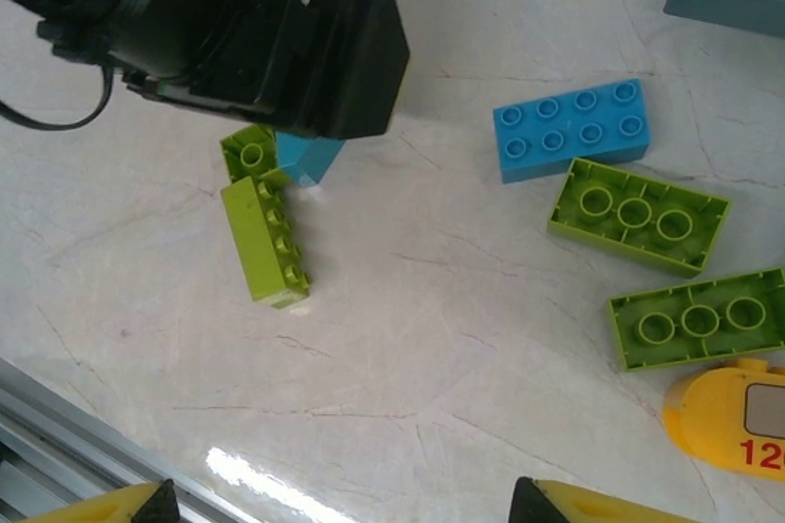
**Question:** Listing the aluminium rail at column 40, row 383 and the long lime brick at column 265, row 240 by position from left to right, someone accidentally reversed the order. Which ended up last, the long lime brick at column 265, row 240 or the aluminium rail at column 40, row 383?
1: the aluminium rail 2: the long lime brick
**Answer:** 1: the aluminium rail

**Question:** Which way would a fan aimed from the aluminium rail at column 40, row 383 at the blue eight-stud brick at column 570, row 128 push the air, right or left as seen by the camera?
1: right 2: left
**Answer:** 1: right

**Question:** Holding the small lime brick at column 251, row 154 still, which way must the gripper be shifted, left or right as the camera sees it, to end up at the small lime brick at column 251, row 154?
1: right 2: left
**Answer:** 2: left

**Question:** In pixel coordinates where y counts downward from the top row, which of the long lime brick at column 265, row 240 or the blue eight-stud brick at column 570, row 128 has the smaller y value?
1: the long lime brick 2: the blue eight-stud brick
**Answer:** 2: the blue eight-stud brick

**Question:** In which direction, leftward or rightward from the camera, would a sideways sweep of the long lime brick at column 265, row 240 bring it into contact with the blue eight-stud brick at column 570, row 128?
1: leftward 2: rightward
**Answer:** 2: rightward

